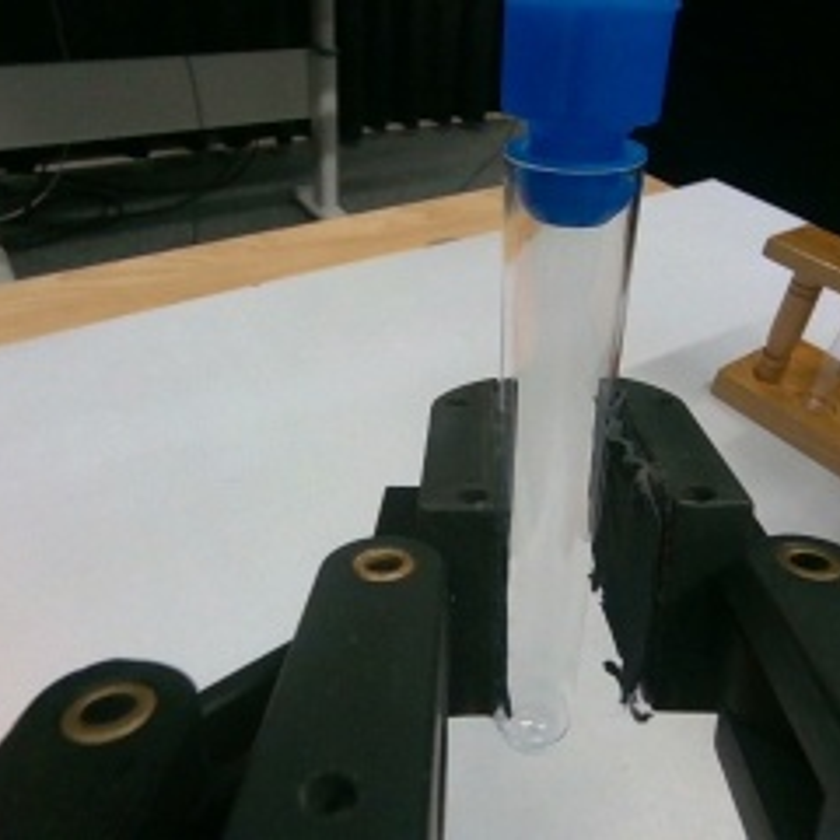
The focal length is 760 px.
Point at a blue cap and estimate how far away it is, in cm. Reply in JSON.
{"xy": [586, 47], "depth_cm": 5.7}
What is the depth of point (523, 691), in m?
0.097
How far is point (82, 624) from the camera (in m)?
0.241
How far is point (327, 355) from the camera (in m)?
0.372
